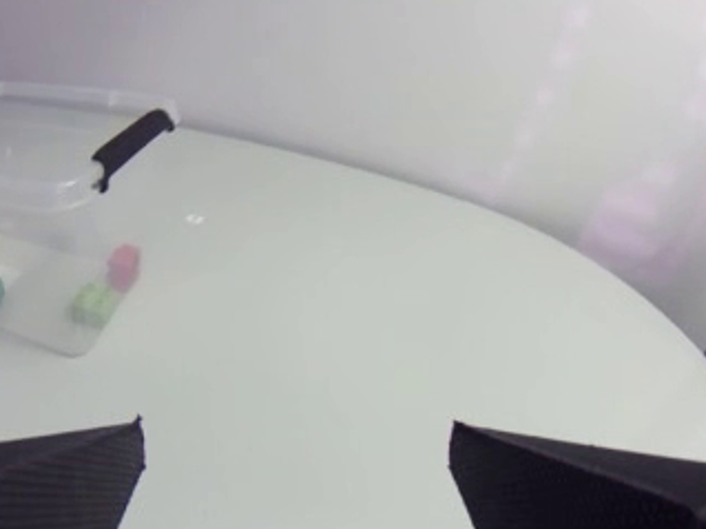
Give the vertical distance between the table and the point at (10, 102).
It's 159 millimetres up.
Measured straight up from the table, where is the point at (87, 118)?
Its height is 151 millimetres.
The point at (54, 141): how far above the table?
It's 124 millimetres up.
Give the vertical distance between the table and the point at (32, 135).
Its height is 126 millimetres.
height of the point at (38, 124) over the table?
Its height is 139 millimetres.
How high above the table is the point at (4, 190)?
Its height is 171 millimetres.
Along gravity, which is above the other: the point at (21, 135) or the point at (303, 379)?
It's the point at (21, 135).
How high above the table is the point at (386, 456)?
It's 0 millimetres up.
